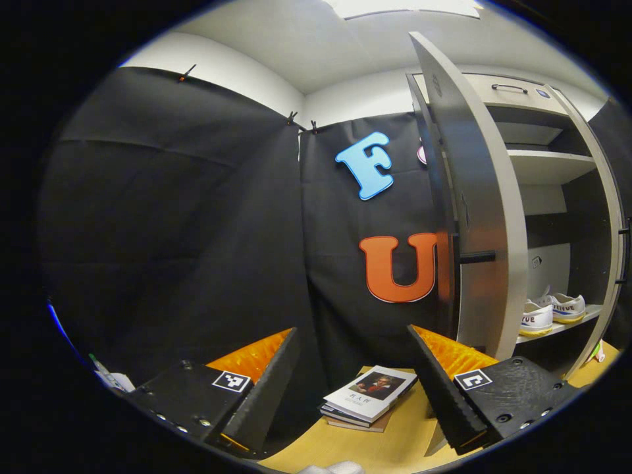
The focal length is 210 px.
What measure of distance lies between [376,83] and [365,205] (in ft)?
3.628

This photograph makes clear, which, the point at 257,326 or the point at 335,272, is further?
the point at 335,272

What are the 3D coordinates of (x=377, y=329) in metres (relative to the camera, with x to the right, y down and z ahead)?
(0.249, 0.456, 0.800)

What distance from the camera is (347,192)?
2.970 feet

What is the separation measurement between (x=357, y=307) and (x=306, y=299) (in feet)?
0.719

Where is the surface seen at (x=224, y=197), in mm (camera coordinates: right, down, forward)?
(-298, -140, 624)

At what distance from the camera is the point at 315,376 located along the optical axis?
0.790 m

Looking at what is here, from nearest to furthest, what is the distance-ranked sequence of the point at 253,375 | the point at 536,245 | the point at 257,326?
the point at 253,375
the point at 536,245
the point at 257,326

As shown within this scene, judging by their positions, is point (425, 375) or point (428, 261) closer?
point (425, 375)

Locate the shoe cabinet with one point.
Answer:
[549,164]

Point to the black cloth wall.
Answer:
[174, 217]

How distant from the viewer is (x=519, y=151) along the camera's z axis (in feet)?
0.751

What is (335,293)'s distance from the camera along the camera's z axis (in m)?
0.875

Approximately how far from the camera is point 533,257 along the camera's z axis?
37.2 cm

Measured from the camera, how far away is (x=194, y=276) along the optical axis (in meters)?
0.524

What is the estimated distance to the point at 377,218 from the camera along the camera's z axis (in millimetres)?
851

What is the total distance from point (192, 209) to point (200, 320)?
14.11 inches

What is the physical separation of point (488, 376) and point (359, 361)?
38.99 inches

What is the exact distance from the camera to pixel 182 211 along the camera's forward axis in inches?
20.16
